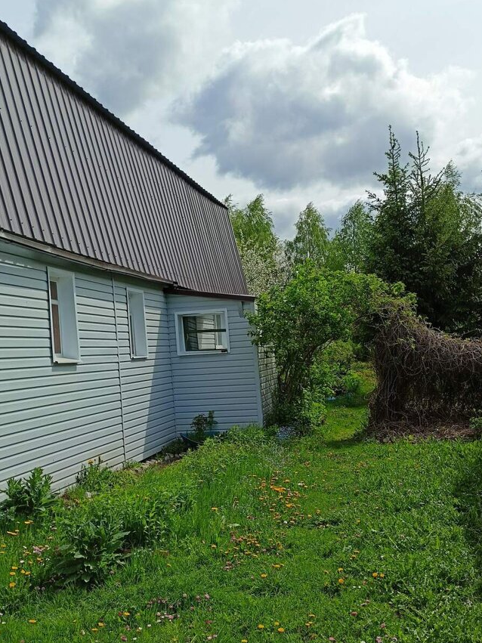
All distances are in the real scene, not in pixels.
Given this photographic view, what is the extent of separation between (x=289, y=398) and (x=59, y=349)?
224 inches

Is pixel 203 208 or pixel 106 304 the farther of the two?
pixel 203 208

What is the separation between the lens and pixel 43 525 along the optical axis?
608 cm

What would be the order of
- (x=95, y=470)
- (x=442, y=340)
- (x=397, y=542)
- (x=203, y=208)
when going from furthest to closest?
(x=203, y=208) > (x=442, y=340) > (x=95, y=470) > (x=397, y=542)

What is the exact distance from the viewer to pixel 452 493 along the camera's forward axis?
6.33 metres

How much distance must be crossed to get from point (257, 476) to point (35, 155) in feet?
19.0

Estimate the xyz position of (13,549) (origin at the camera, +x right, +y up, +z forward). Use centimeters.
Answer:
(-217, -218, 533)

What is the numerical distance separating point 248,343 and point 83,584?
782 centimetres

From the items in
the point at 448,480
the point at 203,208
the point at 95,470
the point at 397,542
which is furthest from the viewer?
the point at 203,208

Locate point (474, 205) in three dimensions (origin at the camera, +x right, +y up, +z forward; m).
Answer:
(7.95, 3.95, 19.13)

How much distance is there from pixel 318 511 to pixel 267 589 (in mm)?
2043

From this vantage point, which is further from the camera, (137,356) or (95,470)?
(137,356)

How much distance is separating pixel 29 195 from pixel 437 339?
754 cm

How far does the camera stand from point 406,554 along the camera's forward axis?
465 centimetres

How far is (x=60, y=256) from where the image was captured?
26.7 feet

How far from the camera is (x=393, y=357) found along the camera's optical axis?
10.8 m

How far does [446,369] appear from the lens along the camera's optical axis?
1062 cm

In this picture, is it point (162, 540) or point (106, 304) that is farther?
point (106, 304)

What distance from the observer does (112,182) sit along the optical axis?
37.3 ft

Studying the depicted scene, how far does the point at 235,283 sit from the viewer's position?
1688 centimetres

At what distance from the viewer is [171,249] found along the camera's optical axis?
43.4ft

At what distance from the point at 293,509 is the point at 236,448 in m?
3.06

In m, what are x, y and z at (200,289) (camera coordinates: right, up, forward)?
(-0.99, 0.79, 13.94)
